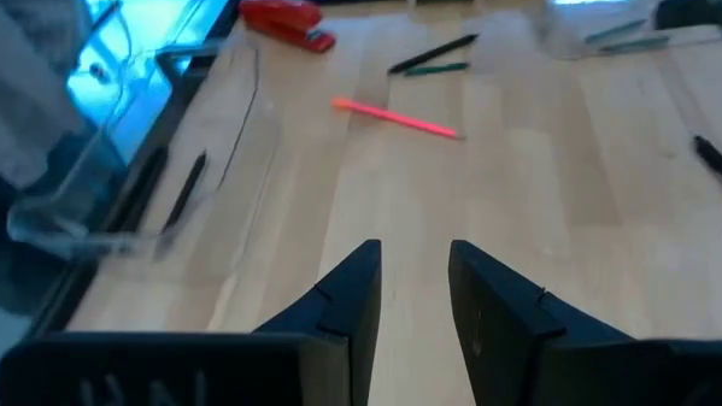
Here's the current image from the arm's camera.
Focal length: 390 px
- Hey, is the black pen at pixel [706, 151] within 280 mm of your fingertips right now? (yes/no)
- no
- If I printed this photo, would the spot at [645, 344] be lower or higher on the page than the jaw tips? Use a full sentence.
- In the photo, the spot at [645, 344] appears lower than the jaw tips.
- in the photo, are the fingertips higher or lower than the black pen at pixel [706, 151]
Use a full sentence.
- The fingertips are lower in the photo.
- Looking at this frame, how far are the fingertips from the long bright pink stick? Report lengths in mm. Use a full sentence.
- The fingertips are 429 mm from the long bright pink stick.
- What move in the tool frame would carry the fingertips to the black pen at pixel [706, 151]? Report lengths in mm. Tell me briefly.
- Shift 320 mm right, 39 mm down and 290 mm forward.
